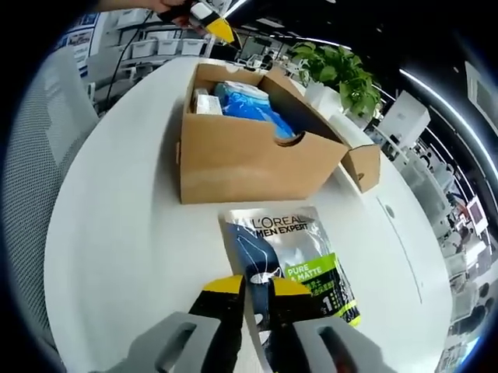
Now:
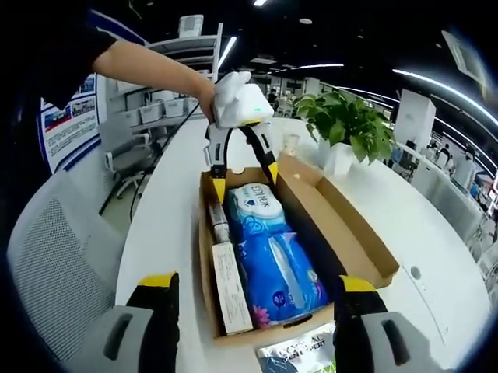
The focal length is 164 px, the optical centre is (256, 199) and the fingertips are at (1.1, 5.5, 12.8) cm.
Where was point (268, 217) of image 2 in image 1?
[255, 96]
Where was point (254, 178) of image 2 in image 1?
[244, 79]
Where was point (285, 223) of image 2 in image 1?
[269, 106]
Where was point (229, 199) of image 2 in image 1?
[217, 86]
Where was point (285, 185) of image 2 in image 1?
[273, 83]
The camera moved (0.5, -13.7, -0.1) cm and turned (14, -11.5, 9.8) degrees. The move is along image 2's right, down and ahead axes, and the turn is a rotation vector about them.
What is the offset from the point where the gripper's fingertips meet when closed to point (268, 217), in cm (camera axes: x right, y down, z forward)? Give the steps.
Same point in image 1: (255, 96)
Lens distortion: too large to triangulate
Estimated depth: about 25.9 cm
Right of the camera = (x - centre x) * depth / focal length = (268 - 256) * 25.9 / 164 = 1.9 cm
Down from the camera = (y - centre y) * depth / focal length = (217 - 199) * 25.9 / 164 = 2.8 cm
Offset = (right, down, depth) - fingertips = (1.9, 2.8, 25.9) - (1.1, 5.5, 12.8) = (0.8, -2.7, 13.1) cm
Would the fingertips close on that exact spot? no
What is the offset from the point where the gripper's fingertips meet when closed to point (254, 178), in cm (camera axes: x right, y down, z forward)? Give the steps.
Same point in image 1: (244, 79)
Lens distortion: too large to triangulate
Estimated depth: about 35.0 cm
Right of the camera: about -0.6 cm
Down from the camera: about -4.6 cm
Offset = (right, down, depth) - fingertips = (-0.6, -4.6, 35.0) - (1.1, 5.5, 12.8) = (-1.7, -10.1, 22.2) cm
Would the fingertips close on that exact spot? no
